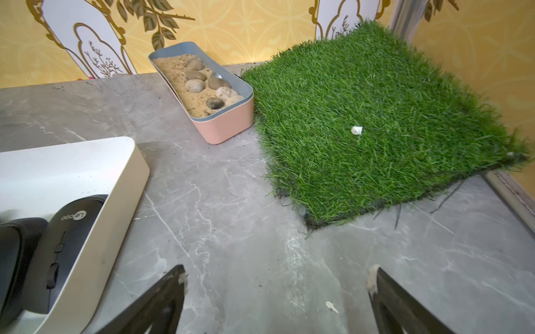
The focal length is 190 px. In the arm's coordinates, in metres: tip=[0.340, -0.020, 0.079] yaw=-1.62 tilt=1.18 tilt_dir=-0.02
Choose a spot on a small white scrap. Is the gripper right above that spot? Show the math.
Small white scrap: pixel (329, 304)
Spot straight below the gripper: (282, 300)
Error right in the image ≈ 0.037 m
Error up in the image ≈ -0.002 m
Image right, in the arm's axes = (cos(yaw), sin(yaw)) = (cos(-1.62), sin(-1.62)) = (-0.049, -0.999)
Image up, in the arm's axes = (-sin(yaw), cos(yaw)) = (0.999, -0.049)
Move = error right * image right + error up * image up = 0.037 * (-0.049, -0.999) + (-0.002) * (0.999, -0.049) = (-0.004, -0.037) m
Target = tip + move = (0.340, -0.020) + (-0.004, -0.037) = (0.336, -0.057) m
Length of the move = sqrt((-0.004)^2 + (-0.037)^2) = 0.037 m
Lined up (within 0.02 m)? 0.037 >= 0.02, so no
